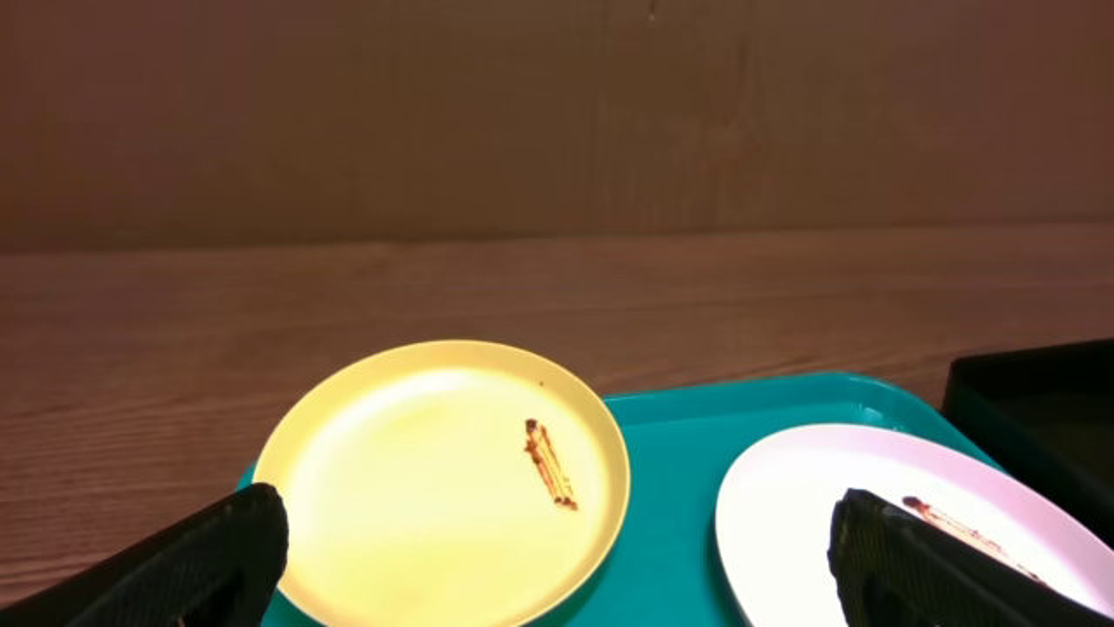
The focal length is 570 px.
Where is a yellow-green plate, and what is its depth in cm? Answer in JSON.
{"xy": [444, 479], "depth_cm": 30.1}
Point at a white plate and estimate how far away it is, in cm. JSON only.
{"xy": [787, 523], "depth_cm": 29.2}
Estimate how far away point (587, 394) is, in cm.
32.8
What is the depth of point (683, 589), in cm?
26.2
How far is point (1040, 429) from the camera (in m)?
0.365
